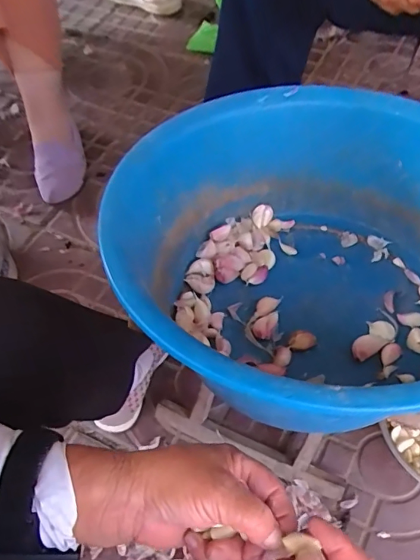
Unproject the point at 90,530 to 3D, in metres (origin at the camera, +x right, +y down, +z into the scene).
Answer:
(-0.072, 0.149, 0.259)

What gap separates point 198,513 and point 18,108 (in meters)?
1.06

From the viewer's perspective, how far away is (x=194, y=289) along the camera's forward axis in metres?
0.48

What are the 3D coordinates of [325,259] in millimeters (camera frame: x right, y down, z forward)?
(128, -19, 520)

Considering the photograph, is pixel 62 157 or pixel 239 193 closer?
pixel 239 193

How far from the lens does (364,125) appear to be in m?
0.48

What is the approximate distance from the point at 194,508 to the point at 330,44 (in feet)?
4.10

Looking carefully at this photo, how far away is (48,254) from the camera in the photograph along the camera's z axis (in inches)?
36.39

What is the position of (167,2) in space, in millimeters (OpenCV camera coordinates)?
(-94, -636, 1230)

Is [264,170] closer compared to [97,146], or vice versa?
[264,170]

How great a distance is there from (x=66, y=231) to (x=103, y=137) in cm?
23.5

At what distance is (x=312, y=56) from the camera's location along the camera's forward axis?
3.949 ft

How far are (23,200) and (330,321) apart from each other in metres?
0.73

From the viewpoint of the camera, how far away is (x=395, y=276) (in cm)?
50.0

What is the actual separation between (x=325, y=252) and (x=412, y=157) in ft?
0.41

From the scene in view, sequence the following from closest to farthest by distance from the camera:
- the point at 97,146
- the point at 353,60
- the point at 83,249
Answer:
the point at 83,249
the point at 97,146
the point at 353,60

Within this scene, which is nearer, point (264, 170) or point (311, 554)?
point (311, 554)

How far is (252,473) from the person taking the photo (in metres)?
0.28

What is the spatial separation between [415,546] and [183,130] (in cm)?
59.9

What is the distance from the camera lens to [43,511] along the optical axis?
0.793 feet

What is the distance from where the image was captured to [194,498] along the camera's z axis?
0.25 metres

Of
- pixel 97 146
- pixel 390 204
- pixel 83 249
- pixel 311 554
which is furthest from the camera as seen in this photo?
pixel 97 146

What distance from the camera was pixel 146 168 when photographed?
0.43 m
